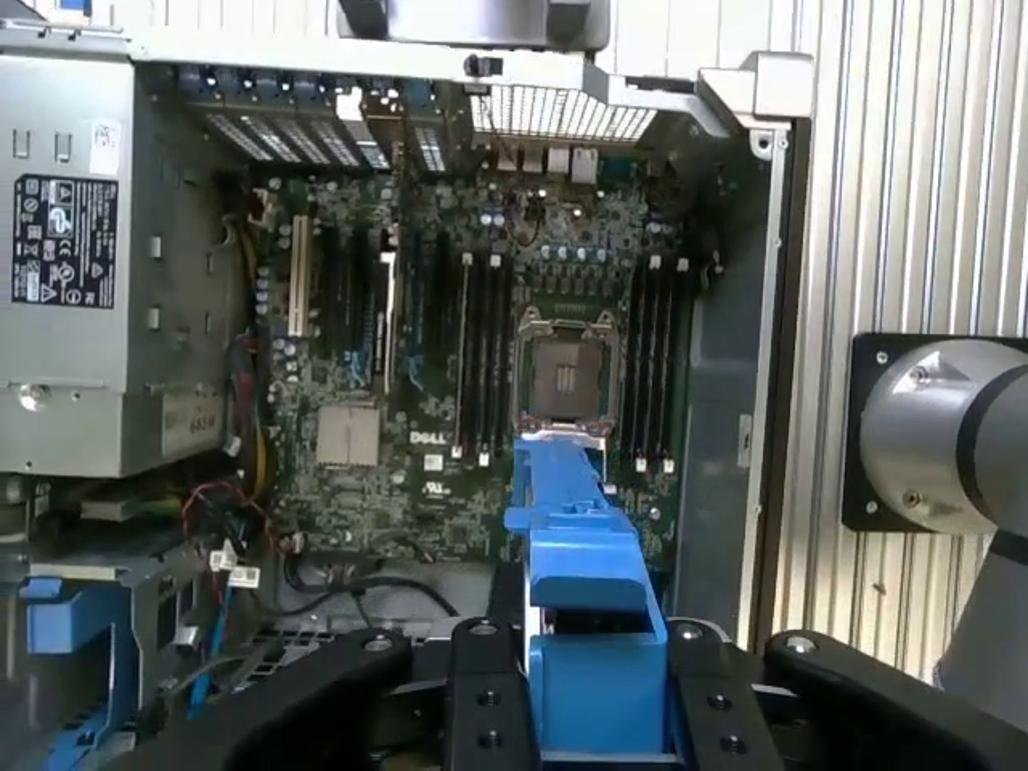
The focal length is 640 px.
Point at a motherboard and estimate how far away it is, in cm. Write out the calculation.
Location: (444, 320)
Edges: (270, 368), (684, 365)
Size in the image = √((684 − 270)² + (368 − 365)²) = 414 px
Physical size ≈ 30.9 cm
Depth = focal length × physical size / size in the image = 640 × 30.9 / 414 = 47.8 cm
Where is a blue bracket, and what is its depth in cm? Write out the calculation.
Location: (598, 686)
Edges: (532, 605), (651, 587)
Size in the image = √((651 − 532)² + (605 − 587)²) = 120 px
Physical size ≈ 2.1 cm
Depth = focal length × physical size / size in the image = 640 × 2.1 / 120 = 11.2 cm
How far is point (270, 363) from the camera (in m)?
0.467
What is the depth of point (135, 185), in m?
0.322
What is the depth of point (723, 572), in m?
0.376
